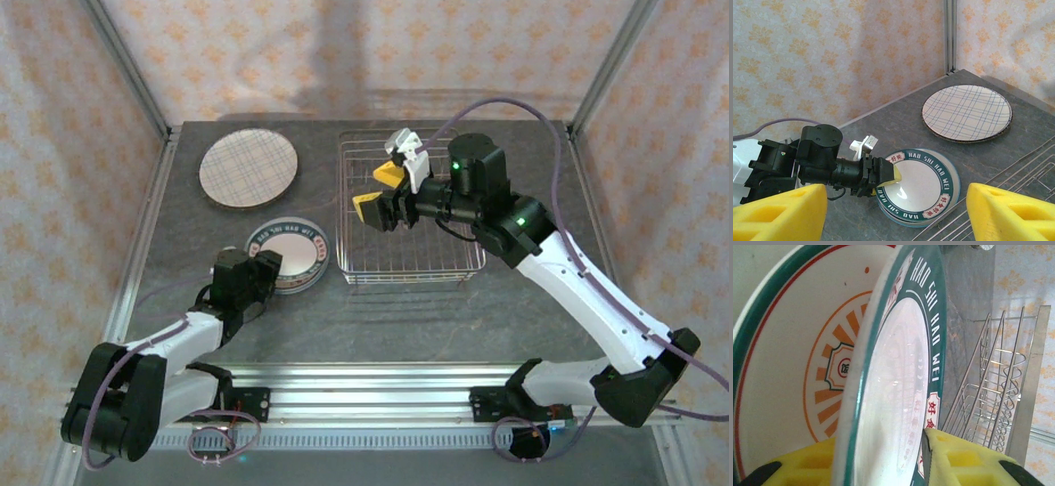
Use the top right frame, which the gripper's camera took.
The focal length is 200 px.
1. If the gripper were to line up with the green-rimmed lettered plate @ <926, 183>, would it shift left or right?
right
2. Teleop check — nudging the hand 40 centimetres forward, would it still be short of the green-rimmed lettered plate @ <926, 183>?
No
